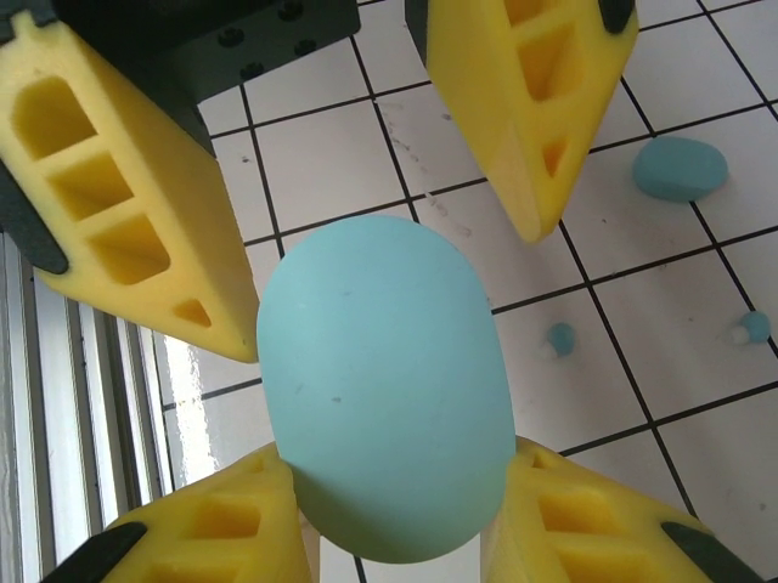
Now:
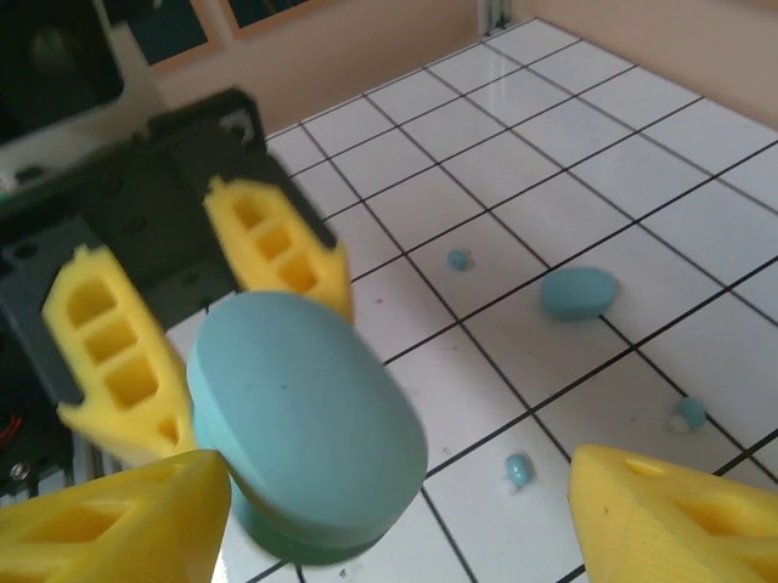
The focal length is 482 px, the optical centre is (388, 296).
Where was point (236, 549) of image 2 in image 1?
hidden
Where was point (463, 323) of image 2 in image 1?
hidden
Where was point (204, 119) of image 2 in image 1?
out of view
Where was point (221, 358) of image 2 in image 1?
moved
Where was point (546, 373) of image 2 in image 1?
[615, 248]
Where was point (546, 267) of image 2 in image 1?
[649, 130]
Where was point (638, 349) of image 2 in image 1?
[721, 248]
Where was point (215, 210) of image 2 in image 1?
out of view
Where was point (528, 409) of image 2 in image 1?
[585, 281]
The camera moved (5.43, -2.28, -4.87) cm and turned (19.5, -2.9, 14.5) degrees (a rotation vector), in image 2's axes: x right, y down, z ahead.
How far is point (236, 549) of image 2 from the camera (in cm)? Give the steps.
In image 1: hidden, so can't triangulate
Estimated depth ≈ 34.1 cm
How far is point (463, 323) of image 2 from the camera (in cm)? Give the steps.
In image 1: hidden, so can't triangulate
Estimated depth ≈ 42.1 cm
